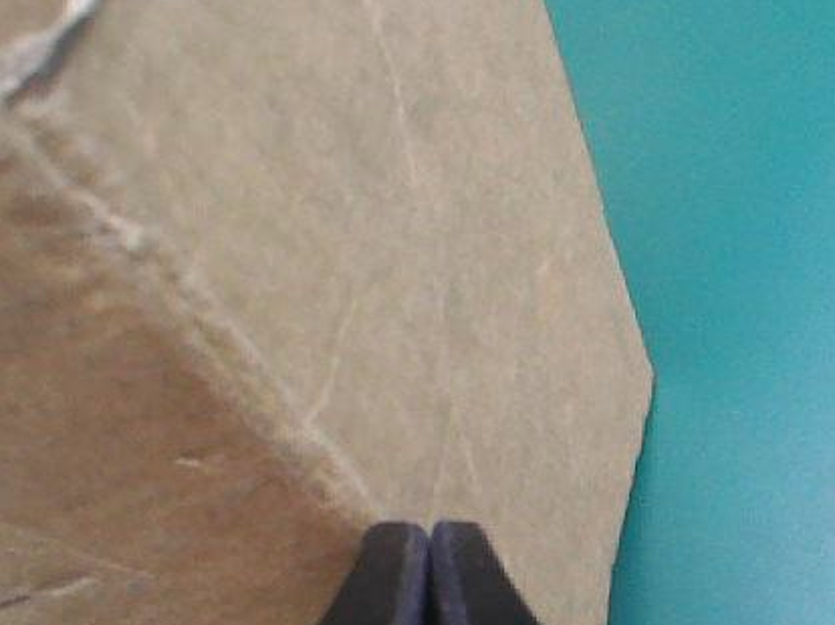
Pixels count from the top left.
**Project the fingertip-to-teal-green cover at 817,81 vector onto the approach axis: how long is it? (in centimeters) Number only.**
16.8

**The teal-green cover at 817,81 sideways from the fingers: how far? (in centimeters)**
10.4 right

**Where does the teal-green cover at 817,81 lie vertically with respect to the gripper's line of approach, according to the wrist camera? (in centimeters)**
4.2 up

